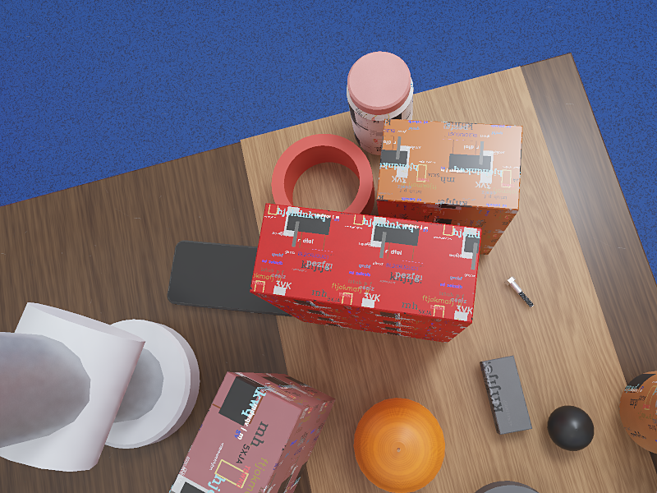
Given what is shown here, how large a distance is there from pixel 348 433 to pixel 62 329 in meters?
0.288

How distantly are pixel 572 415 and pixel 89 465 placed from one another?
1.335 feet

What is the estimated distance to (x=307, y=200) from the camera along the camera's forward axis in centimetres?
64.2

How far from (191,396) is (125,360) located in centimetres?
14.2

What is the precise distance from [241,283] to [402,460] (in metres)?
0.241

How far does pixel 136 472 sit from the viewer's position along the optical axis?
603 millimetres

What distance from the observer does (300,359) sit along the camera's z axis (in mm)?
607

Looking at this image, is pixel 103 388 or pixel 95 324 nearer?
pixel 103 388

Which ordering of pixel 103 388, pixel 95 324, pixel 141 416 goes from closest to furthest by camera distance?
pixel 103 388
pixel 95 324
pixel 141 416

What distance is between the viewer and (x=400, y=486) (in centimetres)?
51.0

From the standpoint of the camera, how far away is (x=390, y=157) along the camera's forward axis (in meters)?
0.465

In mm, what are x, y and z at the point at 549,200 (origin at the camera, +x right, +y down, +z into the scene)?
(225, -47, 610)

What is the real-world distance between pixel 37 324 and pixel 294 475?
24.7 cm

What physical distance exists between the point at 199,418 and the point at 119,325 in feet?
0.407

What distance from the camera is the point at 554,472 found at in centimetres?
55.6

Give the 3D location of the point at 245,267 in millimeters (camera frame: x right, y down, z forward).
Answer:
(-87, 22, 626)

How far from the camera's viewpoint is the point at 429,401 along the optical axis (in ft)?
1.912

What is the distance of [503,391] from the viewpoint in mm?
556

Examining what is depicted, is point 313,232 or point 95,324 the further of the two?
point 95,324

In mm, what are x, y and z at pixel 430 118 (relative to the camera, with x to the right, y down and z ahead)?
(110, -138, 645)

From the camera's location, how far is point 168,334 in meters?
0.596

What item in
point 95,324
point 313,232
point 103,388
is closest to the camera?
point 313,232

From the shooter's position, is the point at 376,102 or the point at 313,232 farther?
the point at 376,102
